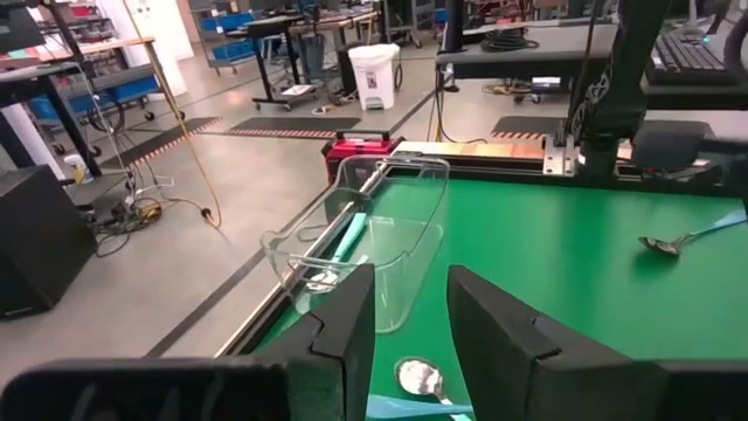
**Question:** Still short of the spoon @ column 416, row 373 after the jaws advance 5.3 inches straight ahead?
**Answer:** Yes

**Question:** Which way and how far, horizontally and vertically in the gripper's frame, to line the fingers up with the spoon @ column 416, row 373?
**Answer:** Right 2.7 centimetres; down 21.7 centimetres

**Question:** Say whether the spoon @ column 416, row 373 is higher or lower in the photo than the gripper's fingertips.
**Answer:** Lower

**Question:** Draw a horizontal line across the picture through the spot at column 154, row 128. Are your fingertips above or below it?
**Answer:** Below

